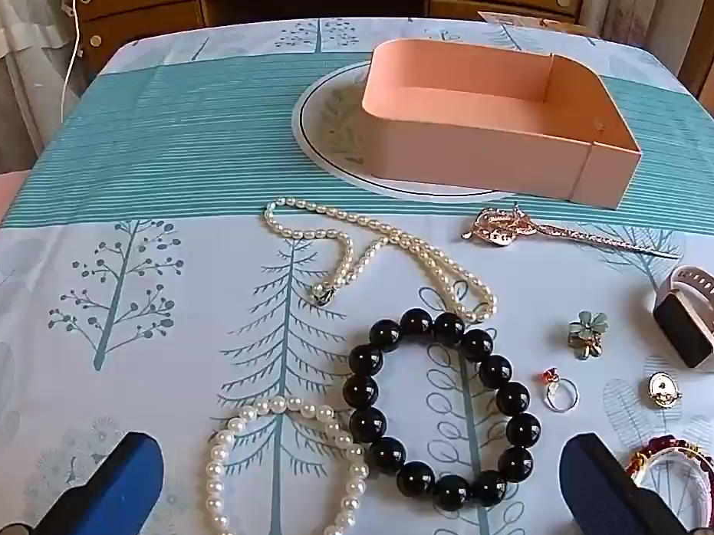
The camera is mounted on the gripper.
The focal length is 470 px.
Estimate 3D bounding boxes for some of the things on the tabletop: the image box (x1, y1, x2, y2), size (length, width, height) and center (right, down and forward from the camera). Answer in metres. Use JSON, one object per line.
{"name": "green flower brooch", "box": [568, 311, 608, 359], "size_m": [0.025, 0.019, 0.015], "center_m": [0.117, 0.030, 0.219]}

